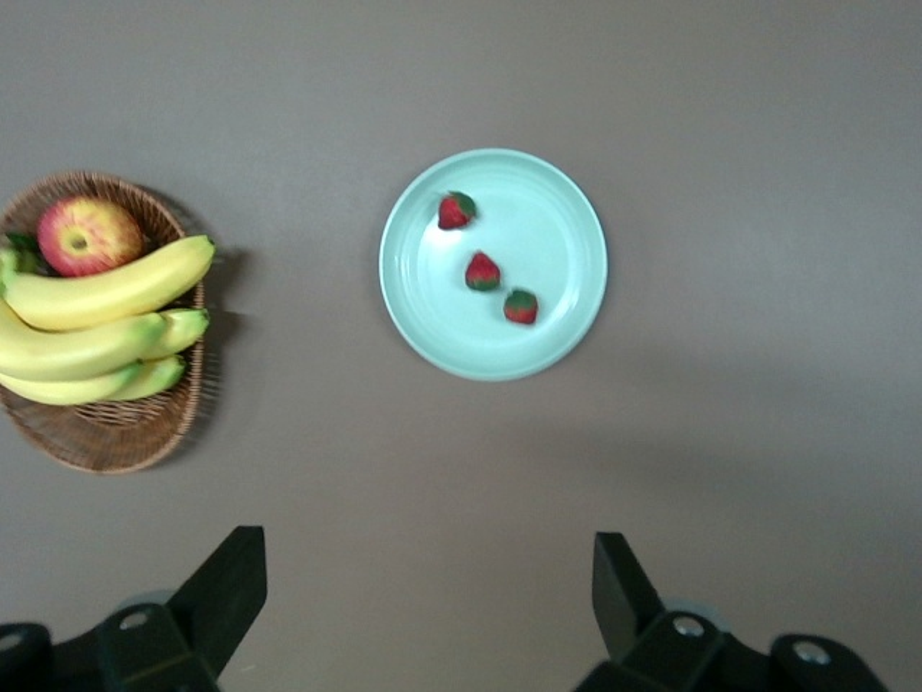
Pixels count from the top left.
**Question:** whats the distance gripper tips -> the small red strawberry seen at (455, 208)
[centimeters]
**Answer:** ~37.1 centimeters

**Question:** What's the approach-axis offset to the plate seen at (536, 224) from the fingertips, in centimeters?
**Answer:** ~35.2 centimeters

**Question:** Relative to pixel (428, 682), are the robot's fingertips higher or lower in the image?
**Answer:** higher

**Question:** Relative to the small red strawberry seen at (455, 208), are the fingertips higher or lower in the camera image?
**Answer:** lower

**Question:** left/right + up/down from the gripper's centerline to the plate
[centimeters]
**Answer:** 7.3 centimeters right; 14.7 centimeters up

